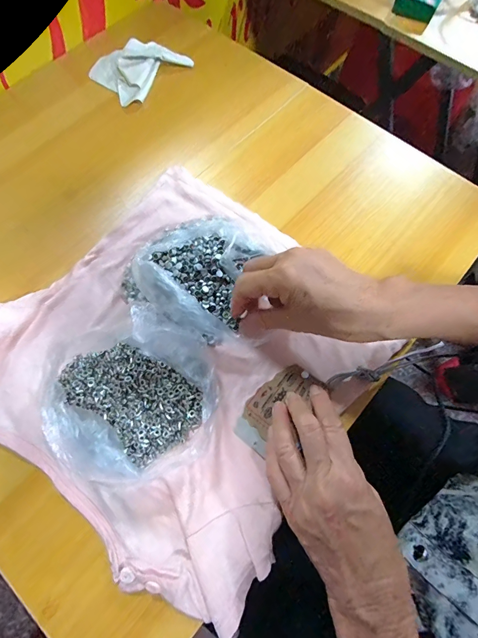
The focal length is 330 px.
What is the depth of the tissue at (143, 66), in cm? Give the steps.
Endpoints: (121, 106), (190, 58)
Real size: about 11.7 cm
Size in the image = sqrt((190 - 121)^2 + (106 - 58)^2) = 84 px
Distance from the camera = focal length * real size / size in the image = 330 * 11.7 / 84 = 46.0 cm
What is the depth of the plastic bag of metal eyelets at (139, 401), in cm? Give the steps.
Endpoints: (47, 390), (216, 390)
Real size: about 14.6 cm
Size in the image = 216 - 47 = 169 px
Distance from the camera = focal length * real size / size in the image = 330 * 14.6 / 169 = 28.5 cm
